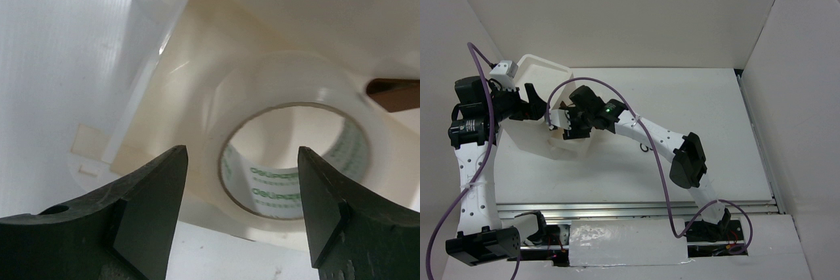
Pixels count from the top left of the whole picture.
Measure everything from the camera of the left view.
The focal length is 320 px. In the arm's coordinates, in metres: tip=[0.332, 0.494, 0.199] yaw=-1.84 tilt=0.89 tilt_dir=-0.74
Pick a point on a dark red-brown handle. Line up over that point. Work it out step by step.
Dark red-brown handle: at (404, 93)
Where the gripper would land: (229, 147)
Error right in the image ≈ 0.076 m
Error up in the image ≈ 0.028 m
Image right, in the arm's axes = (cos(yaw), sin(yaw)) = (cos(-1.84), sin(-1.84)) = (-0.266, -0.964)
Image up, in the arm's axes = (-sin(yaw), cos(yaw)) = (0.964, -0.266)
Move = error right × image right + error up × image up = 0.076 × (-0.266, -0.964) + 0.028 × (0.964, -0.266) = (0.007, -0.081) m
New position = tip + move = (0.332, 0.494) + (0.007, -0.081) = (0.339, 0.413) m
Distance to move = √(0.007² + (-0.081)²) = 0.081 m
Lined up to begin with (within 0.02 m)? 0.081 ≥ 0.02, so no
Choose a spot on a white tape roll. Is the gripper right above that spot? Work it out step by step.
White tape roll: at (290, 156)
Where the gripper would land: (229, 147)
Error right in the image ≈ 0.146 m
Error up in the image ≈ -0.055 m
Image right, in the arm's axes = (cos(yaw), sin(yaw)) = (cos(-1.84), sin(-1.84)) = (-0.266, -0.964)
Image up, in the arm's axes = (-sin(yaw), cos(yaw)) = (0.964, -0.266)
Move = error right × image right + error up × image up = 0.146 × (-0.266, -0.964) + (-0.055) × (0.964, -0.266) = (-0.092, -0.126) m
New position = tip + move = (0.332, 0.494) + (-0.092, -0.126) = (0.240, 0.368) m
Distance to move = √((-0.092)² + (-0.126)²) = 0.156 m
Lined up (within 0.02 m)? 0.156 ≥ 0.02, so no
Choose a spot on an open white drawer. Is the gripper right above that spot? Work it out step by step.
Open white drawer: at (170, 87)
Where the gripper would land: (229, 147)
Error right in the image ≈ 0.010 m (as if seen from straight overhead; perspective puts the point's pixel left of the landing spot)
Error up in the image ≈ 0.027 m
Image right, in the arm's axes = (cos(yaw), sin(yaw)) = (cos(-1.84), sin(-1.84)) = (-0.266, -0.964)
Image up, in the arm's axes = (-sin(yaw), cos(yaw)) = (0.964, -0.266)
Move = error right × image right + error up × image up = 0.010 × (-0.266, -0.964) + 0.027 × (0.964, -0.266) = (0.023, -0.017) m
New position = tip + move = (0.332, 0.494) + (0.023, -0.017) = (0.355, 0.477) m
Distance to move = √(0.023² + (-0.017)²) = 0.029 m
Lined up (within 0.02 m)? 0.029 ≥ 0.02, so no
